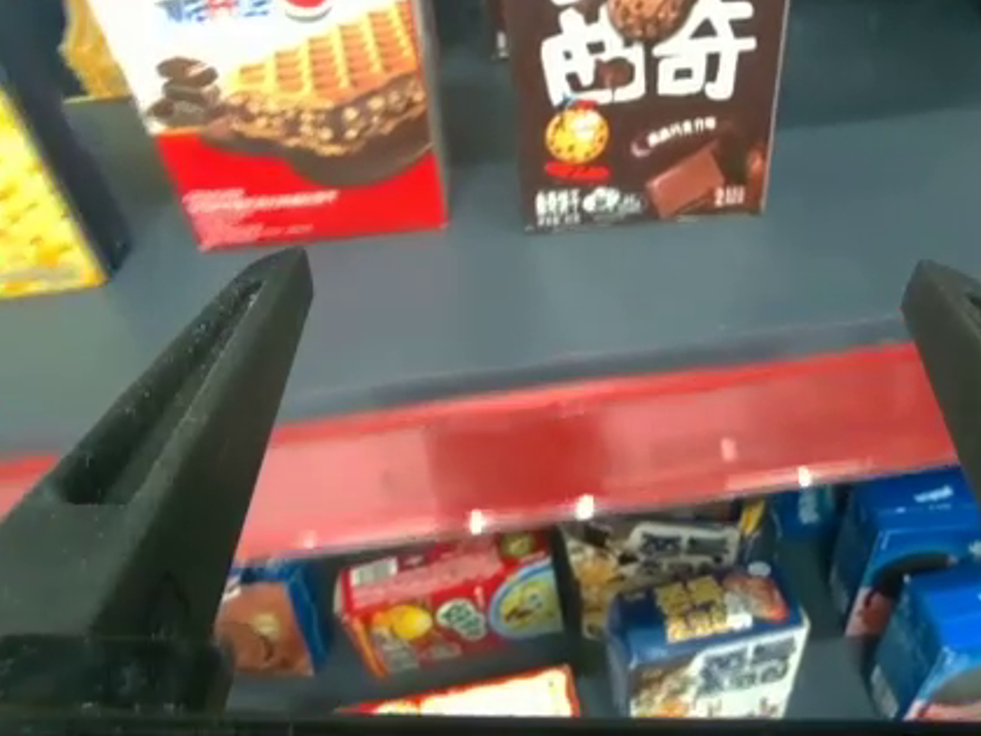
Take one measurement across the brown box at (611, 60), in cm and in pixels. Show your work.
Actual span ~ 8.9 cm
Edge pixels: (513, 64), (781, 55)
Apparent span = sqrt((781 - 513)**2 + (64 - 55)**2) = 268 px
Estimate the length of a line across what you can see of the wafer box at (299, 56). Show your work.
Actual span ~ 10.3 cm
Edge pixels: (122, 72), (426, 45)
Apparent span = sqrt((426 - 122)**2 + (72 - 45)**2) = 305 px
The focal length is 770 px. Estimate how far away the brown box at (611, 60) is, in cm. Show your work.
Distance = focal length * actual span / apparent span = 770 * 8.9 / 268 = 25.6 cm
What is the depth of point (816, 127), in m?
0.344
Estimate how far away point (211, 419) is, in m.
0.092
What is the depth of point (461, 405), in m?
0.231
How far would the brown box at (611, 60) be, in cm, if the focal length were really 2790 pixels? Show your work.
Distance = focal length * actual span / apparent span = 2790 * 8.9 / 268 = 92.7 cm
